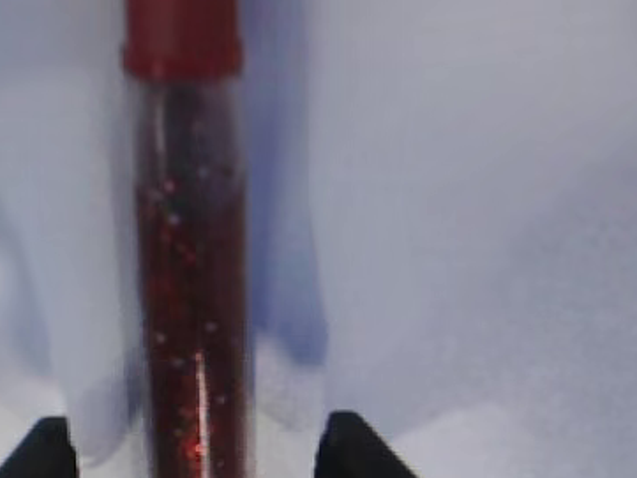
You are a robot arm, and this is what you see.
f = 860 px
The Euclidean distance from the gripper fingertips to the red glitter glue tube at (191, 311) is 2 centimetres.
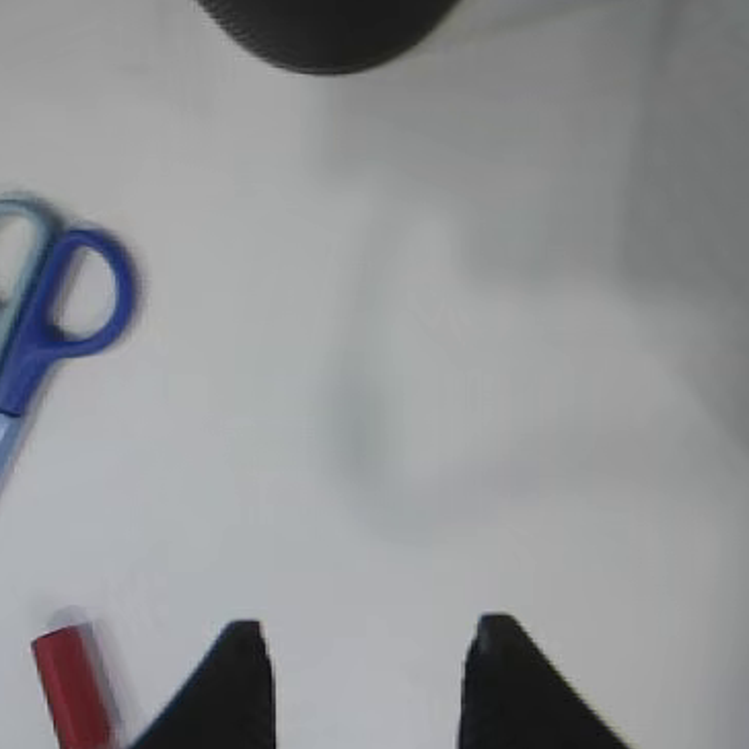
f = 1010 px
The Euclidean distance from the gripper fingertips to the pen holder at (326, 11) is 16 centimetres.
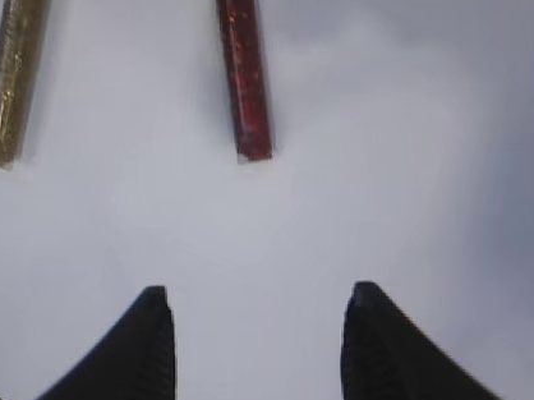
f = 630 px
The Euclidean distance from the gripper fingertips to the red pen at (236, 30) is 13 centimetres.
